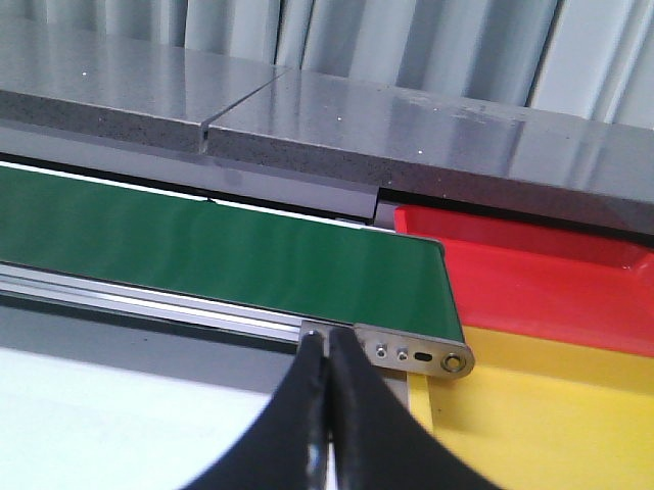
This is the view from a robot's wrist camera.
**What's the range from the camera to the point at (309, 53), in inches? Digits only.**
43

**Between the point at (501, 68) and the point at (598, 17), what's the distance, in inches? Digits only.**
8

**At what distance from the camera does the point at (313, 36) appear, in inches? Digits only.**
43

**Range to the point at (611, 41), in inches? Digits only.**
41

